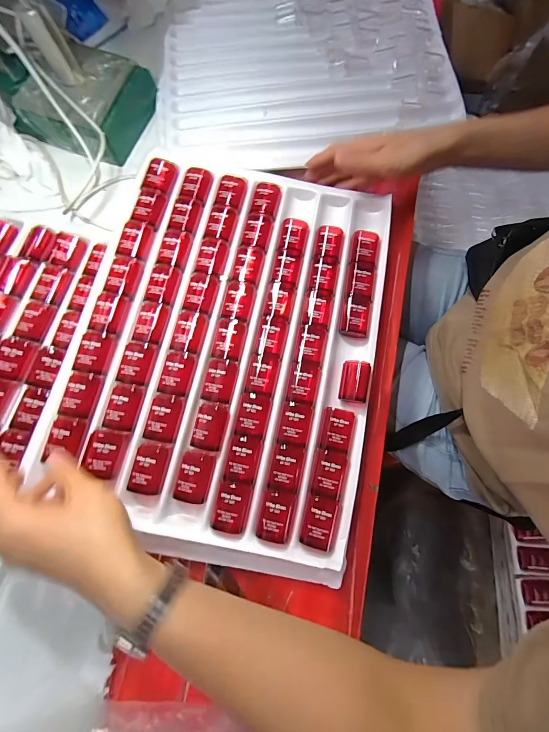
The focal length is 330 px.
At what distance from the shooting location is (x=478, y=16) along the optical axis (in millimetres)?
822

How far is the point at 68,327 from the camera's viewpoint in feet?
1.218

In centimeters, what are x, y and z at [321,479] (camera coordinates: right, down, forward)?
(4.7, 10.2, 30.9)

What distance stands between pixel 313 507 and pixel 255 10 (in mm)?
670

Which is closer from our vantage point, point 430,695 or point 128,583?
point 430,695

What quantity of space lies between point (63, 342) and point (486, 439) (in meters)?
0.433

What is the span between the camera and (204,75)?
41.8 cm

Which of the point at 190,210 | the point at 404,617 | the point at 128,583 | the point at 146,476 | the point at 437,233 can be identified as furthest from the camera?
the point at 404,617

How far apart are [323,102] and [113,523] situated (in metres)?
0.511

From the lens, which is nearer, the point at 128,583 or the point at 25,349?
the point at 128,583

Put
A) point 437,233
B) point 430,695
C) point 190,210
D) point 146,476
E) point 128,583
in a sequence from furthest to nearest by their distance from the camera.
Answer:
point 437,233 → point 190,210 → point 146,476 → point 128,583 → point 430,695

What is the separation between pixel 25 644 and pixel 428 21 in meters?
0.878

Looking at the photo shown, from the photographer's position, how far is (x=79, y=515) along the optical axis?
0.257 m

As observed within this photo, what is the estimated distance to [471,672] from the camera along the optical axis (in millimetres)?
201

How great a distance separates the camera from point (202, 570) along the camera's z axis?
0.351 m

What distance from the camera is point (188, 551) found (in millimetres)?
335

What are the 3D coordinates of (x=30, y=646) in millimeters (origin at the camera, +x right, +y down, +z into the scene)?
(-227, 262, 369)

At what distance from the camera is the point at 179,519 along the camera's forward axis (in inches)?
12.82

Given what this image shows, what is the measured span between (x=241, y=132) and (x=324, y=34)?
0.193 m

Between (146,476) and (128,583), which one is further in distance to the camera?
(146,476)

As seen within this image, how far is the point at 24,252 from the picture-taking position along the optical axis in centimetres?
39.4

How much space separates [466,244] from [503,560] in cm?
59.5

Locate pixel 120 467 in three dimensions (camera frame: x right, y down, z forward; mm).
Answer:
(-138, 89, 329)
